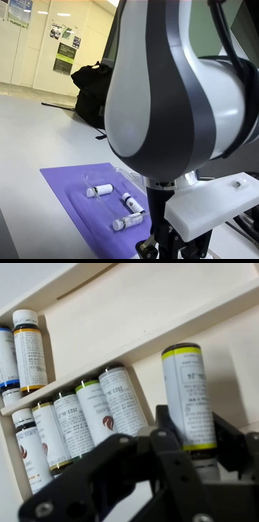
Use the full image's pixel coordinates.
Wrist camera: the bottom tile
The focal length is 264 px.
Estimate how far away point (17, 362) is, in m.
0.24
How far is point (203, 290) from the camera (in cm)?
21.1
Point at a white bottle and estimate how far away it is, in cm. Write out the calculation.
Position in the image: (189, 396)
Opposite edges: (170, 417), (211, 410)
Size in pixels = sqrt((211 - 170)^2 + (417 - 410)^2) = 42 px
Actual size ≈ 2.3 cm
Distance from the camera = focal length * actual size / size in pixels = 264 * 2.3 / 42 = 14.5 cm
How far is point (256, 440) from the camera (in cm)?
12.1
